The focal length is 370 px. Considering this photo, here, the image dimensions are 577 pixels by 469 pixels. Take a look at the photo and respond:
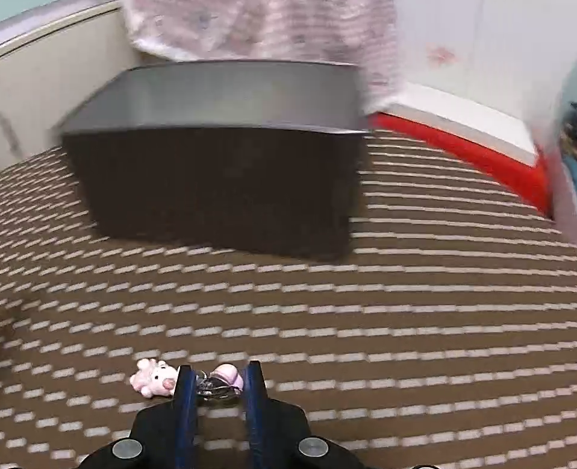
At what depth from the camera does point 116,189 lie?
0.530ft

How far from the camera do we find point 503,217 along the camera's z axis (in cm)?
21.7

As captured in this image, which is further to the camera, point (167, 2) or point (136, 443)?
point (167, 2)

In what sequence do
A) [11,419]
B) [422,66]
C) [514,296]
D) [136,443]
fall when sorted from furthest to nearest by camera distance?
1. [422,66]
2. [514,296]
3. [11,419]
4. [136,443]

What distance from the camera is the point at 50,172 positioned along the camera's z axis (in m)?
0.248

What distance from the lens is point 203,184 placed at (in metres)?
0.156

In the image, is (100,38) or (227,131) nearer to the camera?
(227,131)

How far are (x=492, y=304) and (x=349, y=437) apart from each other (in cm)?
10.1

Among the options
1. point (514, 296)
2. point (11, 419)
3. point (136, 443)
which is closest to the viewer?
point (136, 443)

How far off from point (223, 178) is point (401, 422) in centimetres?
12.0

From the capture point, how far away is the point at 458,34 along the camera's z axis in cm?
114.5

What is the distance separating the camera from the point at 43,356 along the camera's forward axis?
0.133m

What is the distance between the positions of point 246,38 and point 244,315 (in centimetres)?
72.5

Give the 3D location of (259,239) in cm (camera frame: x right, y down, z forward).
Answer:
(-1.4, 0.2, 17.7)

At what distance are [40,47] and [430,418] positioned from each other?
93.9cm

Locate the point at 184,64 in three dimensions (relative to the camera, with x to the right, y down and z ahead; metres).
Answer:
(-0.059, -0.108, 0.210)

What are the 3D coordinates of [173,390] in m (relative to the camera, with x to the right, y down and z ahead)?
(-0.041, 0.057, 0.122)

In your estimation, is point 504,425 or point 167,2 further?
point 167,2

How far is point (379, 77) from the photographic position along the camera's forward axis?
112.6 cm

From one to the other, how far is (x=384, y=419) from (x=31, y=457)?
0.456 feet

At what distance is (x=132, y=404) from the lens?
122mm

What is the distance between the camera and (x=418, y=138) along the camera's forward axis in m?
1.143

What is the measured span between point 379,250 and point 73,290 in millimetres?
157
